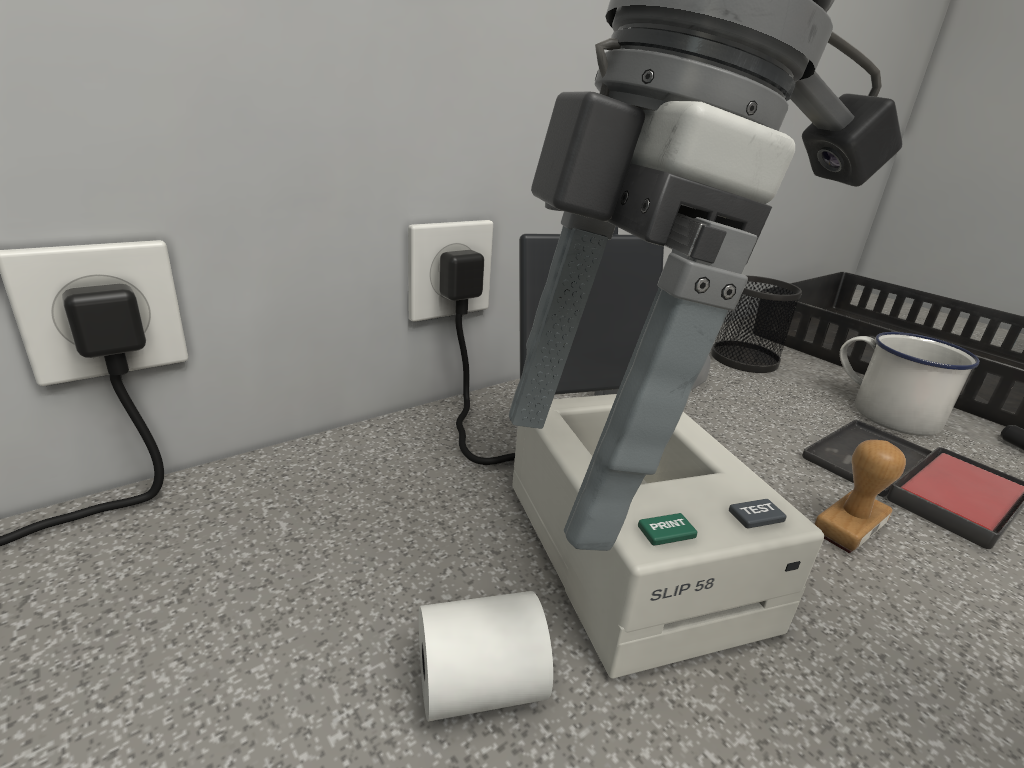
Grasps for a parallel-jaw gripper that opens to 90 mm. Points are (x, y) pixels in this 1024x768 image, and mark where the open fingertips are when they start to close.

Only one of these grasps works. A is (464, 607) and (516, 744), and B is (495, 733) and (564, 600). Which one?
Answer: A

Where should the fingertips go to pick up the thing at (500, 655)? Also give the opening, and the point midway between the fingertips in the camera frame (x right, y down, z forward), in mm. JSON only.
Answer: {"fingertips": [[391, 689], [574, 671]], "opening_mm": 88, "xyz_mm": [-13, 141, 269]}

